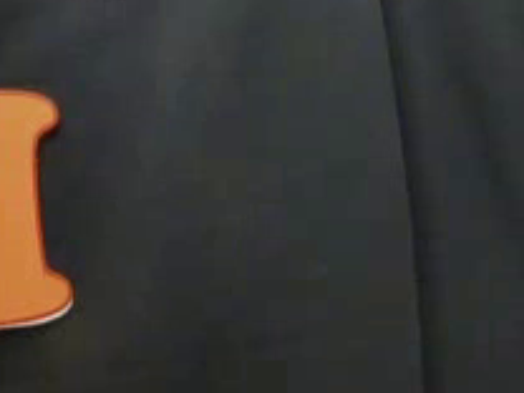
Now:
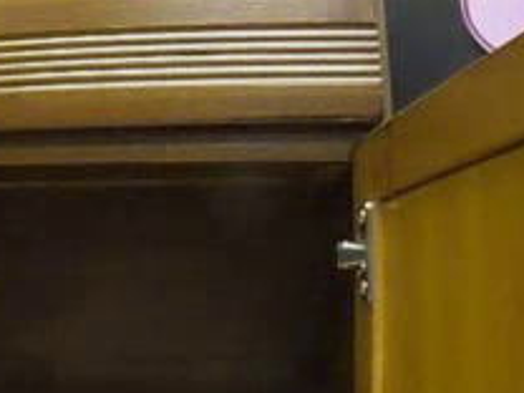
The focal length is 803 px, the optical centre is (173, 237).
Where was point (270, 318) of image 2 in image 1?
out of view
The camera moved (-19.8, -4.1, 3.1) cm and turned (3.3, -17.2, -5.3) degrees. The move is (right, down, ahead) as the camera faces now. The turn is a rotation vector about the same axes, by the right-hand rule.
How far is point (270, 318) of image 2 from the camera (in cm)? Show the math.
Same point in image 1: out of view, so can't triangulate
Estimated depth ≈ 82.1 cm
